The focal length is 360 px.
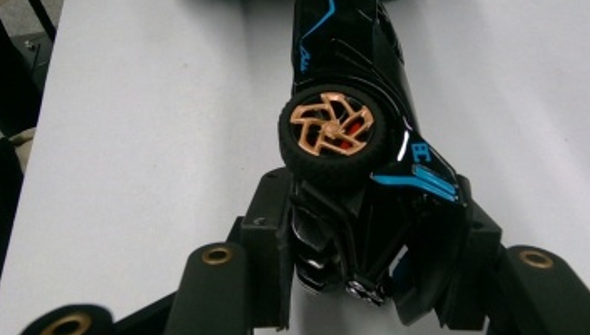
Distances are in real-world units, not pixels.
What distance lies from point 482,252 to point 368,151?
0.030m

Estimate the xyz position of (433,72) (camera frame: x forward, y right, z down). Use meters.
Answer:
(0.168, 0.066, -0.045)

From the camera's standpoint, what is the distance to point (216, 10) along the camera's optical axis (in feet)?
0.666

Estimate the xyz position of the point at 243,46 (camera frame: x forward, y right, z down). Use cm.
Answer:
(18.6, -2.6, -6.2)

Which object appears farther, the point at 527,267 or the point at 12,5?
the point at 12,5

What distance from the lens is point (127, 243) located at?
0.441ft

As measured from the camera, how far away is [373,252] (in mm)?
70

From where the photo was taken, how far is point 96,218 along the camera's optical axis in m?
0.141

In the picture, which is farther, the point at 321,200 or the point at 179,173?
the point at 179,173

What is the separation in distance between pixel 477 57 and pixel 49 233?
19.8 centimetres

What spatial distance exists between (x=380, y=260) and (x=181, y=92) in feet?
0.438

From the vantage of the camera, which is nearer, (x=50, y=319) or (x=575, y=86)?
(x=50, y=319)

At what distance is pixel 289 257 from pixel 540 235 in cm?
10.0

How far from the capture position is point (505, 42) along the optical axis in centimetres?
17.6

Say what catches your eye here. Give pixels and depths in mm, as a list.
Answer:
- copper-spoked wheel (328, 133): 60 mm

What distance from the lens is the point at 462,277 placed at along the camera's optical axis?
0.066 metres

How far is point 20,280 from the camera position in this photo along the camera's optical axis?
130 millimetres

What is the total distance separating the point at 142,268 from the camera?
0.424ft
